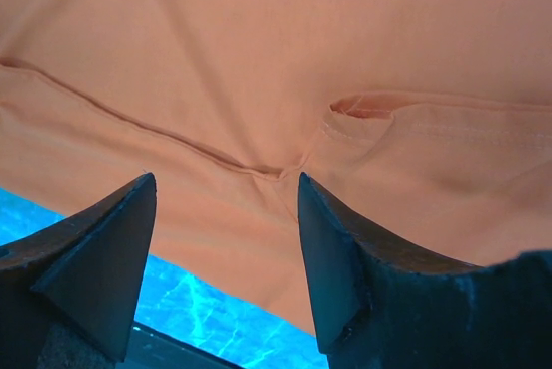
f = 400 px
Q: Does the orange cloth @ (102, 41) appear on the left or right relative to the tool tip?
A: Aligning the TCP with the orange cloth @ (102, 41) requires a shift to the left.
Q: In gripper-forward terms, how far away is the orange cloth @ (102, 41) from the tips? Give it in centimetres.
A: Projected onto the approach axis, the distance from the fingertips to the orange cloth @ (102, 41) comes to 14.2 centimeters.
